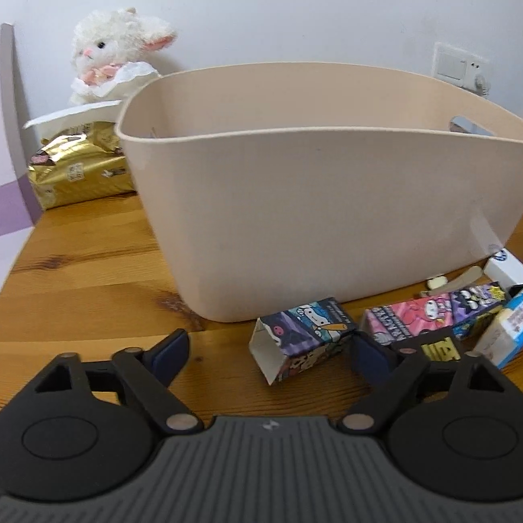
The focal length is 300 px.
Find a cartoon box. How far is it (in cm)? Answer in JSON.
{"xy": [289, 342], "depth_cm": 13.3}
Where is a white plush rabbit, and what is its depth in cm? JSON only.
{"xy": [112, 42], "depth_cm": 27.3}
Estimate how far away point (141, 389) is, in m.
0.07
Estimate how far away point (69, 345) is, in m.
0.16
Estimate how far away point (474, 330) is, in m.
0.16
